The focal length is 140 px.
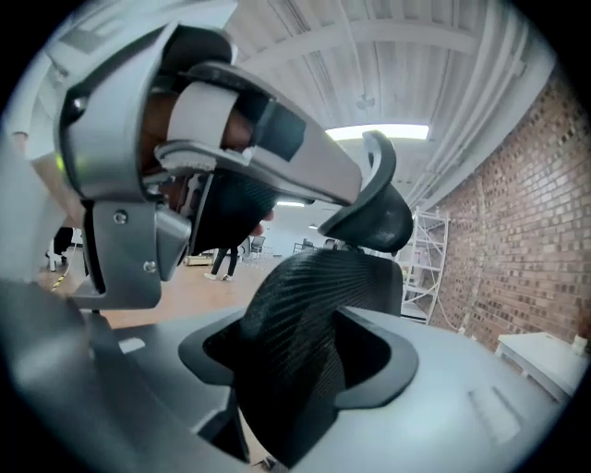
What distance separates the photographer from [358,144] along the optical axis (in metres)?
2.116

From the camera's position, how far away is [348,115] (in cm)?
154.9

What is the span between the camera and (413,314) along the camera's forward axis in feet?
6.167

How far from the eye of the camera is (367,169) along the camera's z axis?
110.44 inches

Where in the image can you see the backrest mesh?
[294, 323]

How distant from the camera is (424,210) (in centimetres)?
276.7

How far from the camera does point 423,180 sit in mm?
1937

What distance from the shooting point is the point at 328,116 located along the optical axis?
5.497 feet

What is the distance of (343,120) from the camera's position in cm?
168.0
